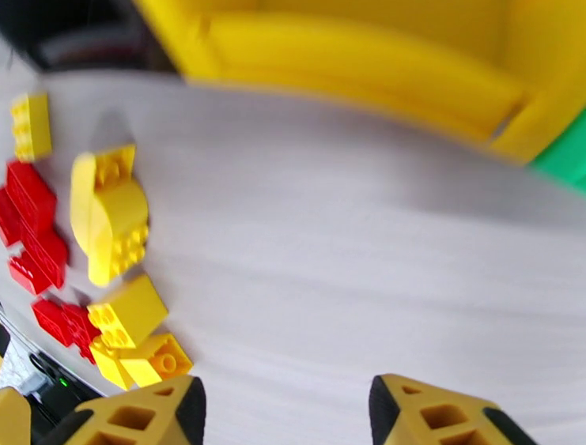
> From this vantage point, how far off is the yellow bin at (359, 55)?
77mm
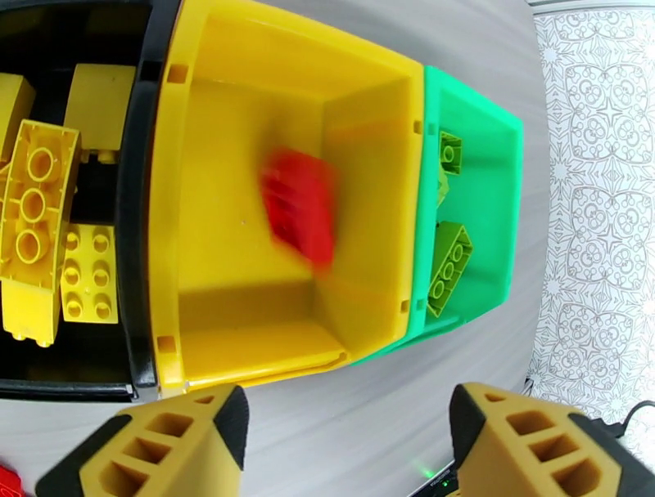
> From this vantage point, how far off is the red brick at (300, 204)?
178mm
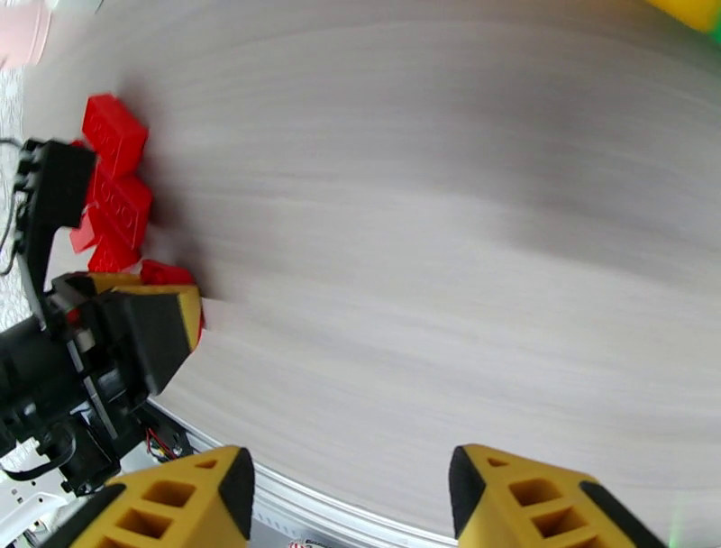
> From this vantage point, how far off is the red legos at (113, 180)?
202mm
